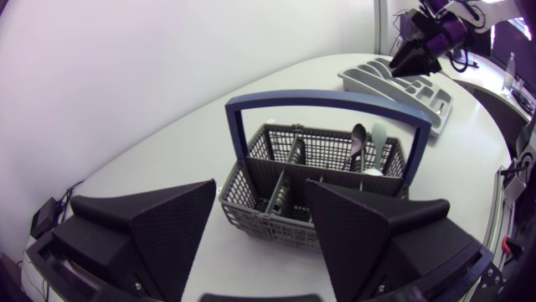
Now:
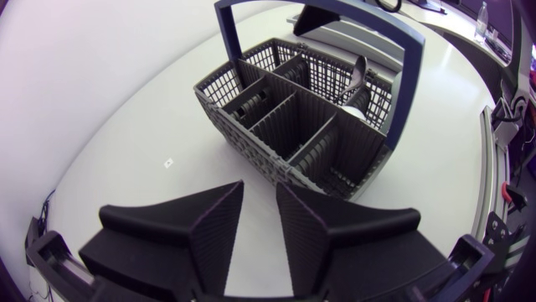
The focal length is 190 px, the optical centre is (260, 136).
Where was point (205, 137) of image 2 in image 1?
hidden
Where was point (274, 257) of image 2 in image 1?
[304, 283]
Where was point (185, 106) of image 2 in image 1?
hidden
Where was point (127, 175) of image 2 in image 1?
hidden
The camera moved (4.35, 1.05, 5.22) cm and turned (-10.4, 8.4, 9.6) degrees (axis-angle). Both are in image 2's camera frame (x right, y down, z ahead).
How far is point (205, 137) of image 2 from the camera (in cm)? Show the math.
Match in image 1: hidden, so can't triangulate
Estimated depth: about 33.3 cm
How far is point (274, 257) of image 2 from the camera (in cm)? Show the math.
Match in image 1: (304, 283)
Lens distortion: too large to triangulate
Estimated depth: about 19.6 cm
